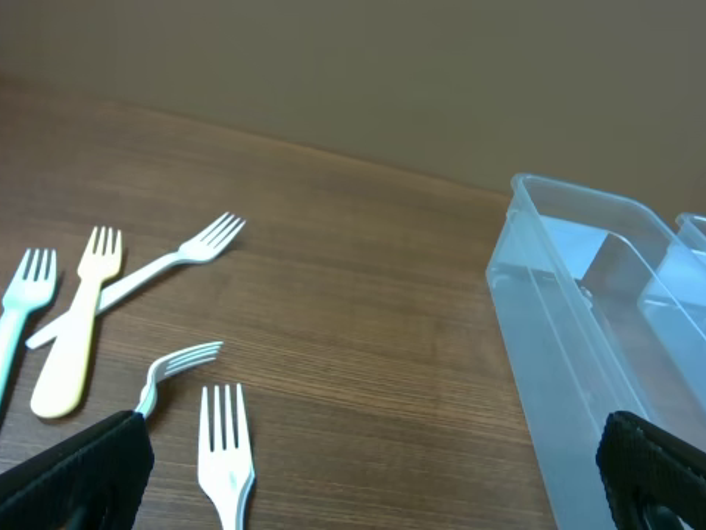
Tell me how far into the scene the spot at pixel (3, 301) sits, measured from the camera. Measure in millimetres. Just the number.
298

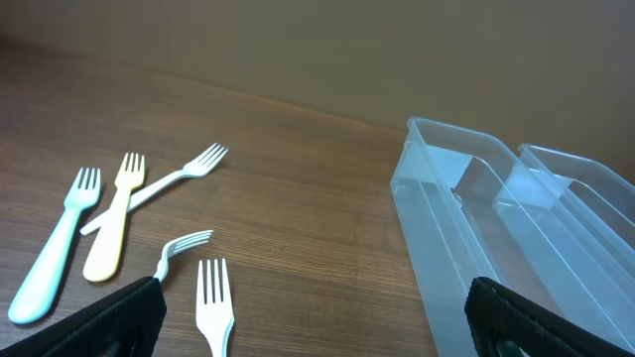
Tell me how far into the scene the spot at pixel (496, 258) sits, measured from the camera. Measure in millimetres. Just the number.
380

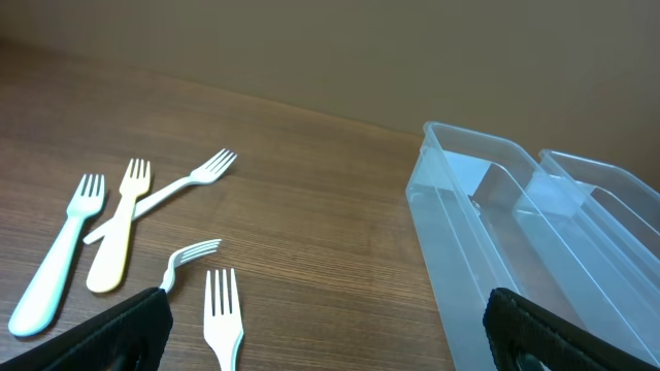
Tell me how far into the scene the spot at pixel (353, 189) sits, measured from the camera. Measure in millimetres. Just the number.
430

